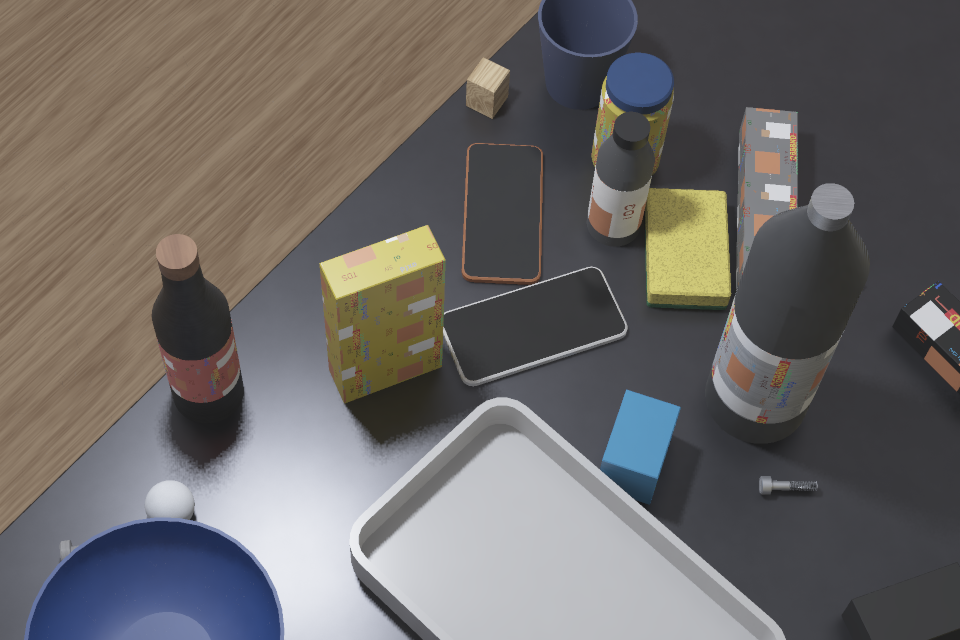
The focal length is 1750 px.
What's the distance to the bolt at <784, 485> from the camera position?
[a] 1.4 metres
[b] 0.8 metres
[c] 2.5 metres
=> [a] 1.4 metres
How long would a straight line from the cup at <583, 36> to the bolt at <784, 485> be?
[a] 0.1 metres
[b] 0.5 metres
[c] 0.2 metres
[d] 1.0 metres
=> [b] 0.5 metres
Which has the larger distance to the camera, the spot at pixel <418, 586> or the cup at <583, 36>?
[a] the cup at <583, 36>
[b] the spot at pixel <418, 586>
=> [a] the cup at <583, 36>
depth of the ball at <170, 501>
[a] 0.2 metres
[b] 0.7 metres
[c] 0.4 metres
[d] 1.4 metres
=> [d] 1.4 metres
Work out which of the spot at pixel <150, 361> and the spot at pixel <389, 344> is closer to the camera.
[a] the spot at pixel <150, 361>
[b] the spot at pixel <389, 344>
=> [b] the spot at pixel <389, 344>
